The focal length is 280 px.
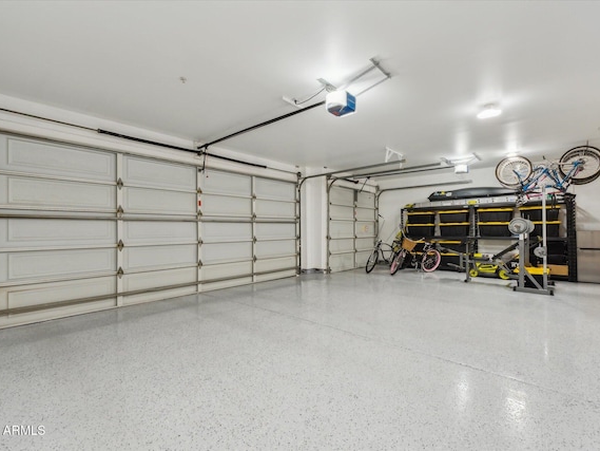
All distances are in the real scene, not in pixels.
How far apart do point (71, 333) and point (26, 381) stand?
43.6 inches

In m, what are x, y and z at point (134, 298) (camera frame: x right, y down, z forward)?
(-2.47, 1.09, 4.28)

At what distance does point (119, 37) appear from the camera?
2.33 metres

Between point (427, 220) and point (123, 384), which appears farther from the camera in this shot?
point (427, 220)

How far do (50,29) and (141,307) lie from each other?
3296 mm

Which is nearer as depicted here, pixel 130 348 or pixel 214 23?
pixel 214 23

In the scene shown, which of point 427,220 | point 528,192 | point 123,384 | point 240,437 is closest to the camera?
point 240,437

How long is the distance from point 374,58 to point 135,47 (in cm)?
209

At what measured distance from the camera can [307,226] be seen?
23.0 ft

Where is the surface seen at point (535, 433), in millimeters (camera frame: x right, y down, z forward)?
(1219, 1075, 1426)

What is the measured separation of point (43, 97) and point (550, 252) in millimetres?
8920

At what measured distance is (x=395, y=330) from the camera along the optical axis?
2.99 metres

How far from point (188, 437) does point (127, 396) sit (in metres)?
0.67

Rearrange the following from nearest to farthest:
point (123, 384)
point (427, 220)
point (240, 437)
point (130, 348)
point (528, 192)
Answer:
point (240, 437), point (123, 384), point (130, 348), point (528, 192), point (427, 220)

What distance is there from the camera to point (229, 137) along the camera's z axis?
4707mm

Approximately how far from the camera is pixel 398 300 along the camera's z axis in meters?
4.29

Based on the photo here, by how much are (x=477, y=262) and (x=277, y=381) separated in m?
4.96

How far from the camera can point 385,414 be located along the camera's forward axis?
160 cm

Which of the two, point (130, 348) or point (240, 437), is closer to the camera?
point (240, 437)

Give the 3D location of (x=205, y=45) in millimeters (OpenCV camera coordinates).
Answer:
(-808, -1535, 2429)

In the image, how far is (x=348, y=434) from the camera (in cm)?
145

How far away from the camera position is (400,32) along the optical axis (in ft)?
7.27

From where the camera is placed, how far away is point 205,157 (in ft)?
16.8
